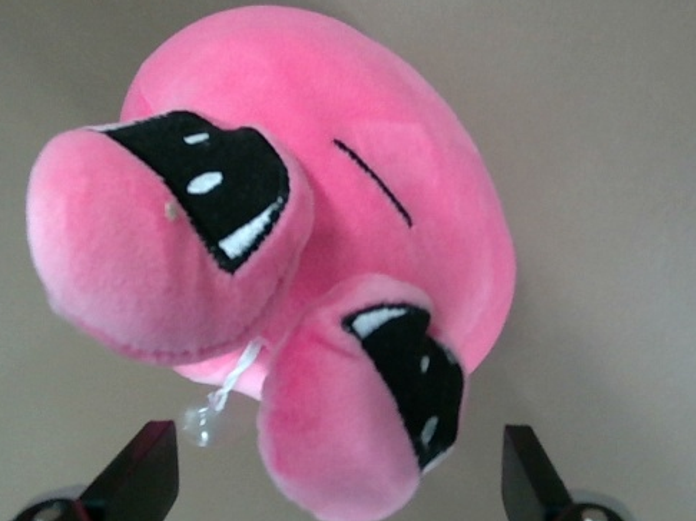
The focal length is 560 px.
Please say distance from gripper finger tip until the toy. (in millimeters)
75 millimetres
